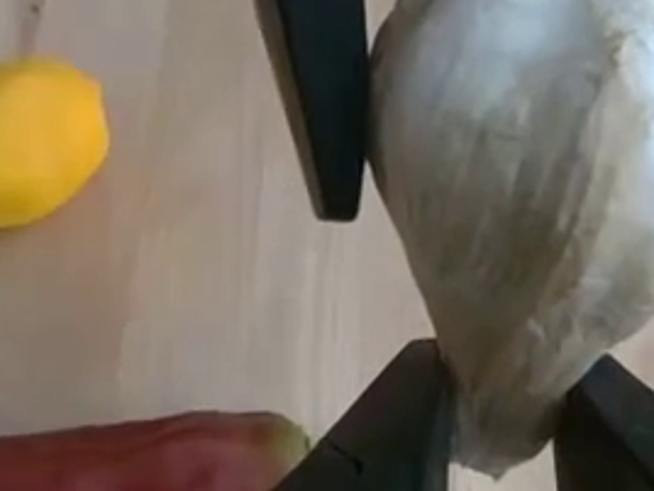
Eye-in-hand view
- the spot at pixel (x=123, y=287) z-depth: 30.5 cm
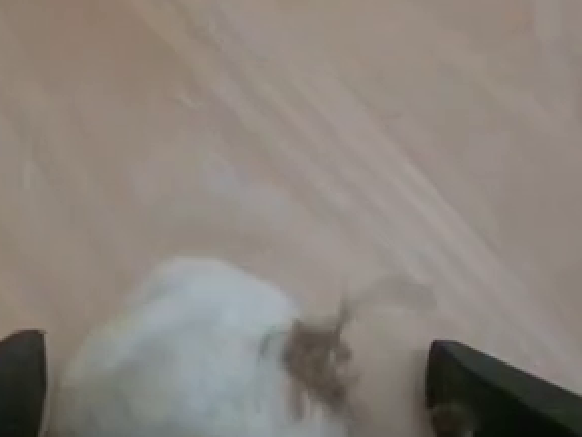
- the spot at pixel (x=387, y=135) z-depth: 13.0 cm
